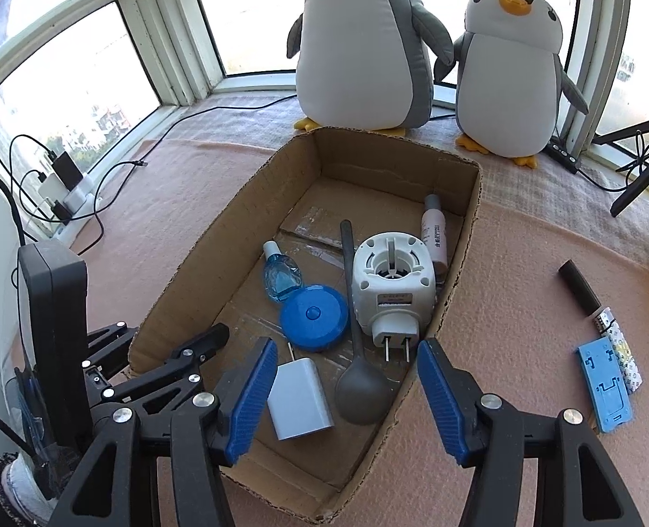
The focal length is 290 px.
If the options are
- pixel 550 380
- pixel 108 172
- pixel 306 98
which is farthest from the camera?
pixel 108 172

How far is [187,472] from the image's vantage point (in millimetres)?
49

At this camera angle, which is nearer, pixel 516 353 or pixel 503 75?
pixel 516 353

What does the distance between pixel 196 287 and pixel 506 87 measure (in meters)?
0.344

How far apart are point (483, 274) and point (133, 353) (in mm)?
274

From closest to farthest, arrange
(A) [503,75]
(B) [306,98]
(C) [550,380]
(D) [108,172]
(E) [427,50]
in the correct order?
1. (C) [550,380]
2. (A) [503,75]
3. (E) [427,50]
4. (B) [306,98]
5. (D) [108,172]

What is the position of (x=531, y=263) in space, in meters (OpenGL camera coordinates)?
(0.181, 0.000, -0.212)

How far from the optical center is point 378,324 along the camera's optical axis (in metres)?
0.172

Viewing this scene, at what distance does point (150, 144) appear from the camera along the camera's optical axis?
0.466m

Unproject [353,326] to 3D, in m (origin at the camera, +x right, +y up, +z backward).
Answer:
(0.020, -0.044, -0.201)

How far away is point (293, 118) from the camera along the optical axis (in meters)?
0.405

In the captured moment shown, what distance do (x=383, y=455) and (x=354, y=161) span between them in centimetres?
25.2

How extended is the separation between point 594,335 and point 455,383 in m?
0.204

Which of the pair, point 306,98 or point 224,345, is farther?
point 306,98

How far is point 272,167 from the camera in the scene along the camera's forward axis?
0.800 feet

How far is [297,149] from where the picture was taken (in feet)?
0.856

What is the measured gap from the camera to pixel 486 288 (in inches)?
8.28

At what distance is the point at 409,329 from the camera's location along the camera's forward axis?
0.168 m

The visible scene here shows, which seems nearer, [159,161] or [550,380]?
[550,380]

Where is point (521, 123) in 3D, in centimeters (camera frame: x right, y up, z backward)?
(20.6, 15.2, -23.5)

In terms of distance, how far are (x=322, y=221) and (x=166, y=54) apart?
1.758 feet

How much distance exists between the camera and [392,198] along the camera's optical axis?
10.71 inches

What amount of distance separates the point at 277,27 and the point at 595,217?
1.876ft
